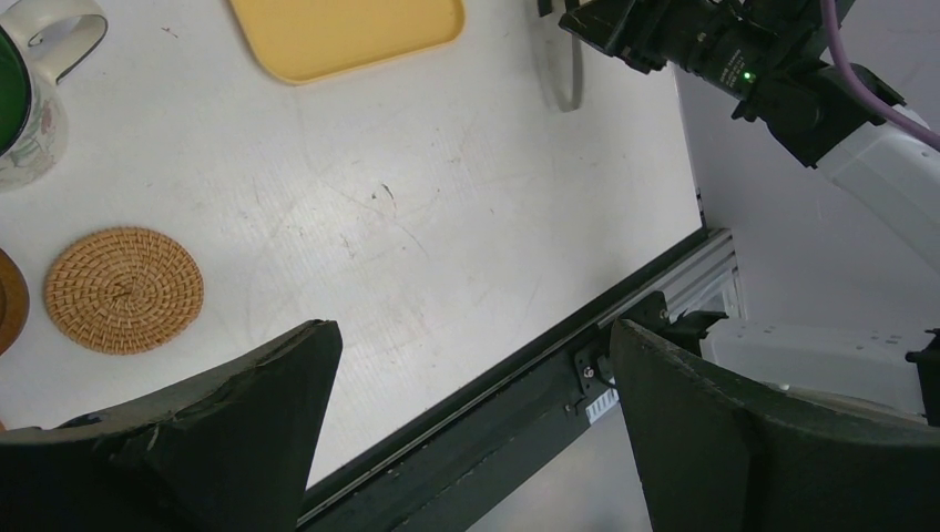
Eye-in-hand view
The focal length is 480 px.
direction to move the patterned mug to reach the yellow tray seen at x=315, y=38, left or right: right
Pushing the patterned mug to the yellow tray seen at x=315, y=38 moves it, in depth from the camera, farther
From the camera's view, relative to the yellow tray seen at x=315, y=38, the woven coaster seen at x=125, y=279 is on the left.
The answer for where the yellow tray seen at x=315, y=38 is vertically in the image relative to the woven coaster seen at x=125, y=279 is up.
